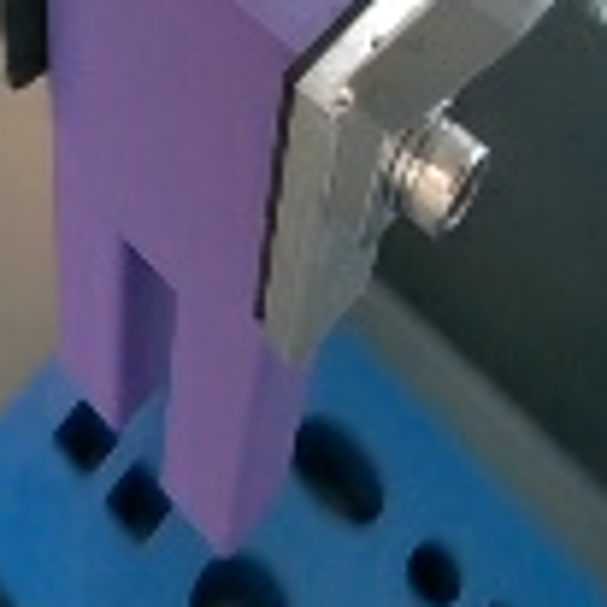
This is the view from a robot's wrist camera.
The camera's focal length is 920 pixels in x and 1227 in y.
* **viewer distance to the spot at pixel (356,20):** 12.2 centimeters
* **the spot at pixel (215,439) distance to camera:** 17.1 centimeters
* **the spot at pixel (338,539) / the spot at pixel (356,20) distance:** 29.0 centimeters
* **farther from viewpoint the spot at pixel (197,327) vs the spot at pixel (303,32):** the spot at pixel (197,327)
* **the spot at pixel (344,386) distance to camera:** 42.2 centimeters
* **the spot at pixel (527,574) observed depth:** 40.1 centimeters
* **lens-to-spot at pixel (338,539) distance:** 39.4 centimeters
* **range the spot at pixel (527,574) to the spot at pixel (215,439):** 26.2 centimeters
